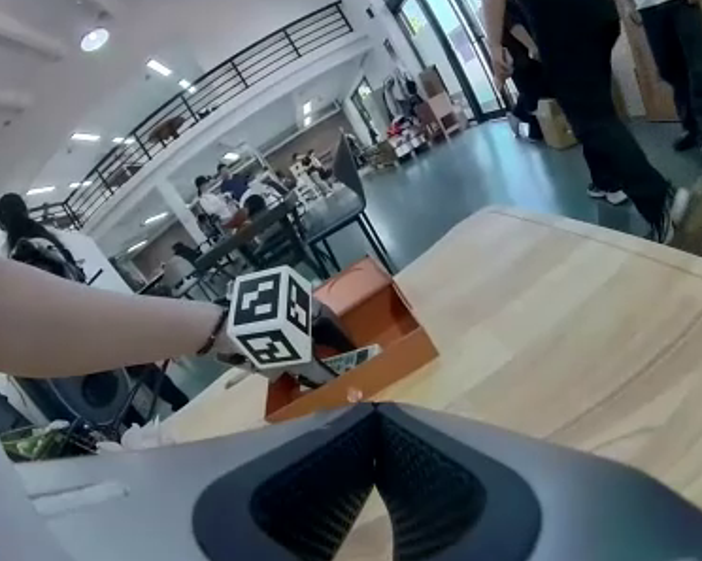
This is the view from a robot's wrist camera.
Report the point-to-point distance between the surface at 553,101 and the surface at 506,399. (Unit: cm) 215 cm
Depth of the surface at 553,101 from the viewer in cm? 144 cm
Okay, how far behind the surface at 506,399 does the surface at 421,301 sit in cm? 21 cm
